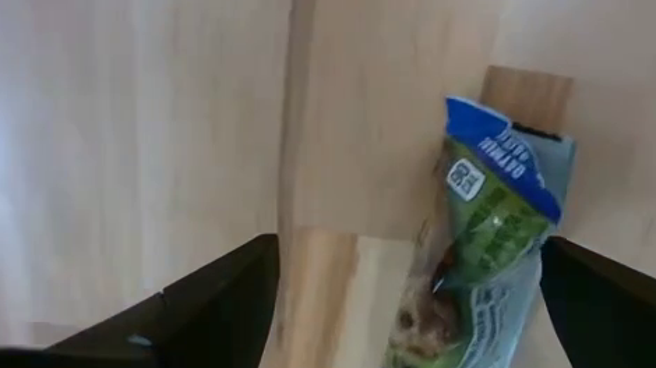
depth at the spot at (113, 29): 12.9 cm.
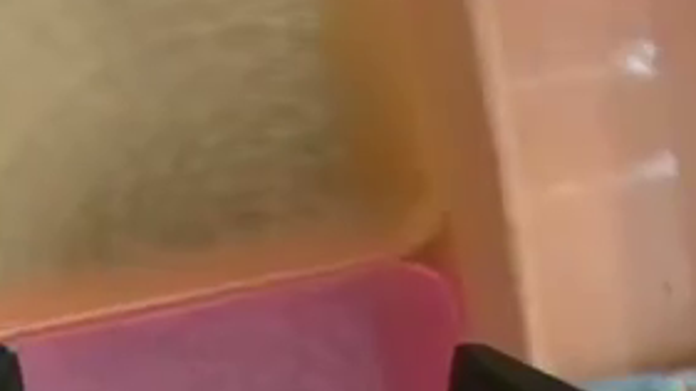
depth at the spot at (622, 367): 34.7 cm.
